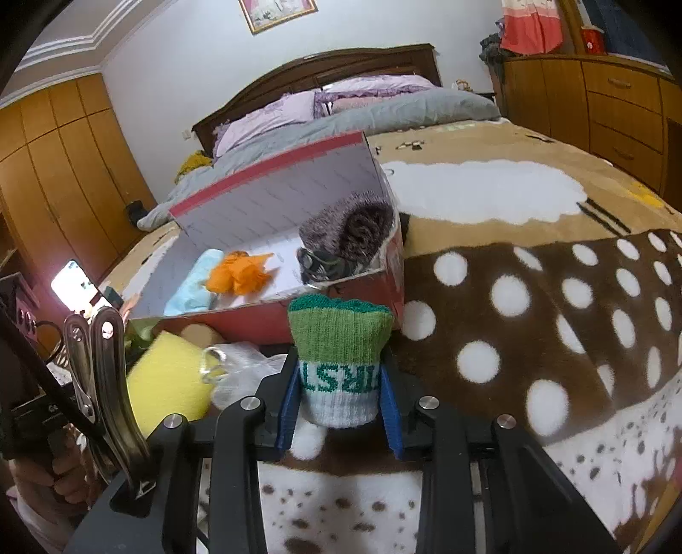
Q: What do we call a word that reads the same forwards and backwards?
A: A word that reads the same in both directions is called a palindrome.
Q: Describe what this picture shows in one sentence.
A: A gripper holds a rolled fabric item over a patterned bed, in front of an open box with several soft items inside, in a bedroom with wooden cabinets.
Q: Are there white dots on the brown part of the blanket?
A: Yes, there are.
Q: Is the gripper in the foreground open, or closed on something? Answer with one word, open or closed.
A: Closed
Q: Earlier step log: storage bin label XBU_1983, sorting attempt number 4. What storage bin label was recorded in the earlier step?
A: XBU_1983
Q: What's the range from the camera to the rolled green-and-white sock at (339,354) (cm)? Answer in JSON.
A: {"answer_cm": 9.5}
